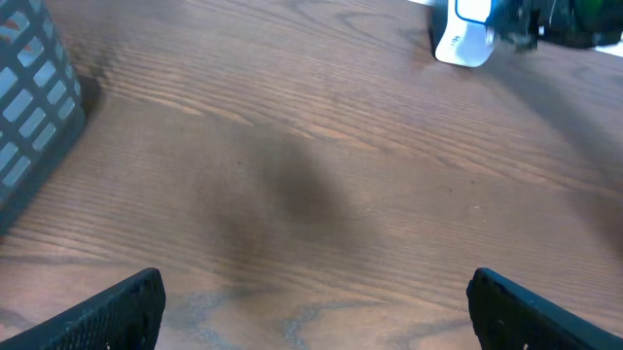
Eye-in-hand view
<question>What's the depth to point [376, 118] in inches? Answer in JSON.</question>
<answer>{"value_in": 16.9}</answer>
<question>At what distance from the camera does point [118, 18] appear in inches? Answer in JSON.</question>
<answer>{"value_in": 16.7}</answer>
<question>At what distance from the camera does point [495, 57] appear in inches? Answer in JSON.</question>
<answer>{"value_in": 21.4}</answer>
<question>Quick one: depth of point [125, 297] in inches? Answer in JSON.</question>
<answer>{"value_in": 3.2}</answer>
<question>Guess how far point [479, 167] is from the lens. Report lengths in inches. Answer in JSON.</question>
<answer>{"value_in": 16.7}</answer>
<question>What depth does the camera see point [464, 198] at in inches? Answer in JSON.</question>
<answer>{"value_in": 15.6}</answer>
